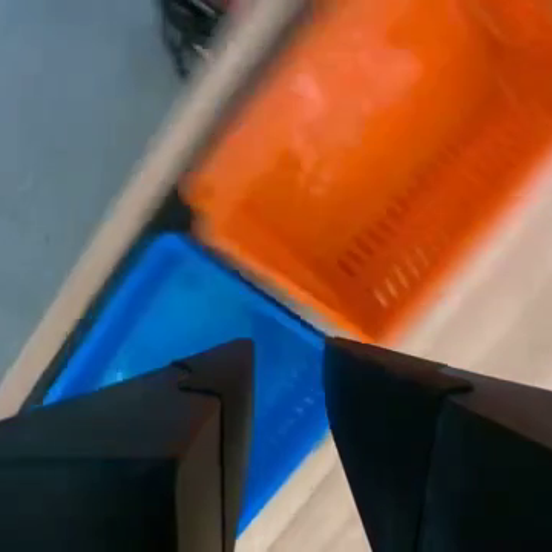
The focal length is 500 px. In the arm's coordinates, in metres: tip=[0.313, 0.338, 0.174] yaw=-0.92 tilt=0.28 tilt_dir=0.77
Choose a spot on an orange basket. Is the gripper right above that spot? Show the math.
Orange basket: pixel (393, 138)
Spot straight below the gripper: (275, 299)
Error right in the picture ≈ 0.064 m
Error up in the picture ≈ 0.084 m
Picture right, in the arm's axes = (cos(yaw), sin(yaw)) = (cos(-0.92), sin(-0.92)) = (0.606, -0.796)
Picture up, in the arm's axes = (-sin(yaw), cos(yaw)) = (0.796, 0.606)
Move = error right × picture right + error up × picture up = 0.064 × (0.606, -0.796) + 0.084 × (0.796, 0.606) = (0.106, 0.000) m
Target = tip + move = (0.313, 0.338) + (0.106, 0.000) = (0.419, 0.338) m
Length of the move = √(0.106² + 0.000²) = 0.106 m
Lined up (within 0.02 m)? 0.106 ≥ 0.02, so no
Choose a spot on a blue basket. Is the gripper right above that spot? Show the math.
Blue basket: pixel (157, 331)
Spot straight below the gripper: (275, 299)
Error right in the picture ≈ -0.068 m
Error up in the picture ≈ -0.023 m
Picture right, in the arm's axes = (cos(yaw), sin(yaw)) = (cos(-0.92), sin(-0.92)) = (0.606, -0.796)
Picture up, in the arm's axes = (-sin(yaw), cos(yaw)) = (0.796, 0.606)
Move = error right × picture right + error up × picture up = -0.068 × (0.606, -0.796) + (-0.023) × (0.796, 0.606) = (-0.060, 0.040) m
Target = tip + move = (0.313, 0.338) + (-0.060, 0.040) = (0.253, 0.378) m
Length of the move = √((-0.060)² + 0.040²) = 0.072 m
Lined up (within 0.02 m)? 0.072 ≥ 0.02, so no
